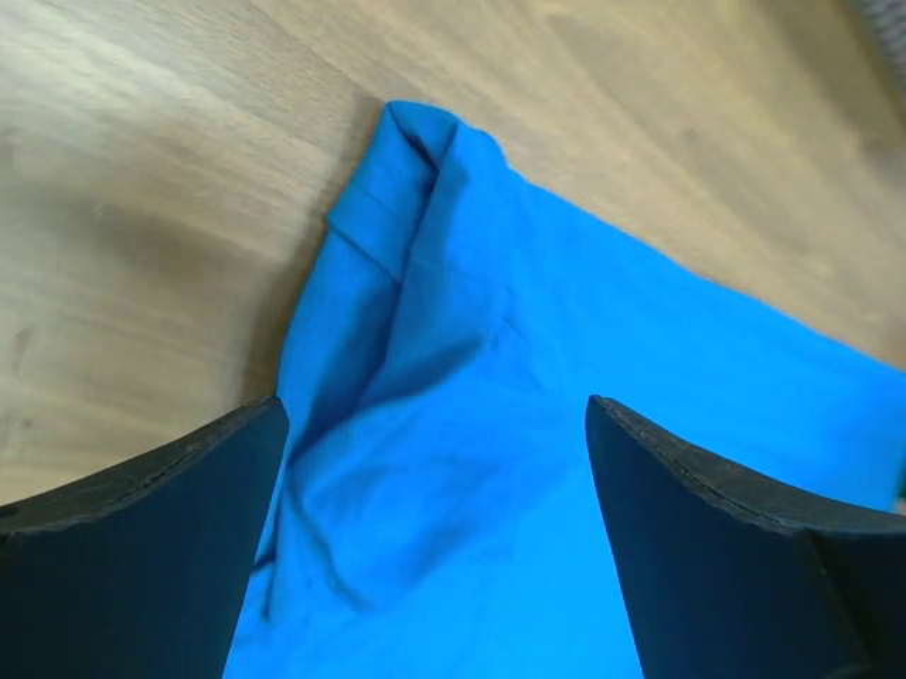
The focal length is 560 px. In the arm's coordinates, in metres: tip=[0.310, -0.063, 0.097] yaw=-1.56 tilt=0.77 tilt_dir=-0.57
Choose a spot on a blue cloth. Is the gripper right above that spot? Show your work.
Blue cloth: pixel (435, 548)
Spot straight below the gripper: (354, 347)
Gap right in the picture ≈ 0.037 m
Gap up in the picture ≈ -0.107 m
Picture right, in the arm's axes = (cos(yaw), sin(yaw)) = (cos(-1.56), sin(-1.56)) = (0.011, -1.000)
Picture up, in the arm's axes = (-sin(yaw), cos(yaw)) = (1.000, 0.011)
Move = gap right × picture right + gap up × picture up = 0.037 × (0.011, -1.000) + (-0.107) × (1.000, 0.011) = (-0.107, -0.038) m
New position = tip + move = (0.310, -0.063) + (-0.107, -0.038) = (0.203, -0.101) m
Distance to move = √((-0.107)² + (-0.038)²) = 0.114 m
Lined up (within 0.02 m)? 0.114 ≥ 0.02, so no
